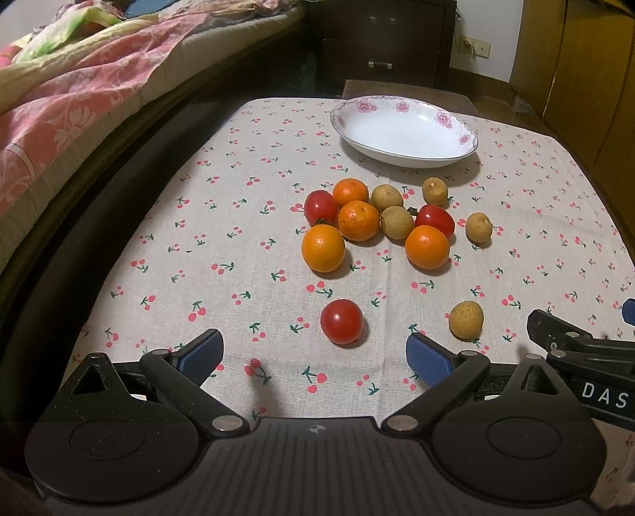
* **the lone red tomato near (342,322) grasp width:** 0.027 m
* **the single longan near (466,319) range from camera:** 0.178 m
